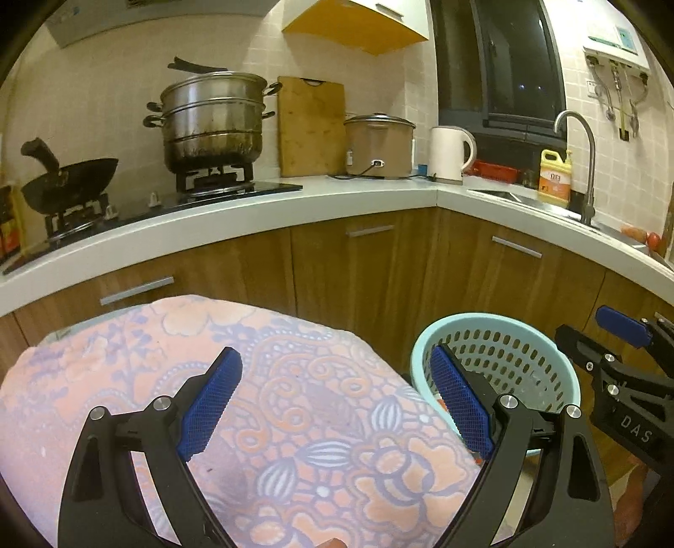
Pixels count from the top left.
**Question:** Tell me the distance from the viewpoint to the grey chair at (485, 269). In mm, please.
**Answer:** not in this picture

**Question:** Point to the pink cloth.
**Answer:** (295, 401)

**Question:** Please compute the straight-line distance between the point at (242, 264) and the point at (410, 396). In mm, please.
**Answer:** 356

**Question:** Along the viewing direction, how far away is the point at (247, 396)? In mm, please.
**Answer:** 198

